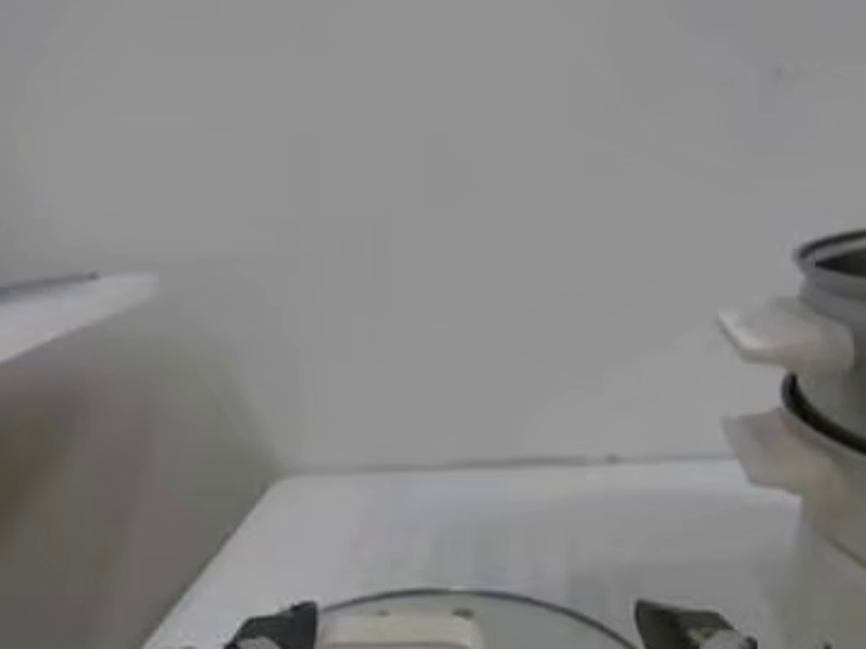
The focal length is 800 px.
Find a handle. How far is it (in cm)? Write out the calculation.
Location: (780, 334)
Edges: (727, 335), (852, 335)
Apparent size = 852 − 727 = 125 px
Physical size ≈ 5.2 cm
Depth = focal length × physical size ÷ apparent size = 800 × 5.2 ÷ 125 = 33.3 cm
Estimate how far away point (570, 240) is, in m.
0.67
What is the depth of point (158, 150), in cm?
68.5
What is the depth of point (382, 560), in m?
0.59
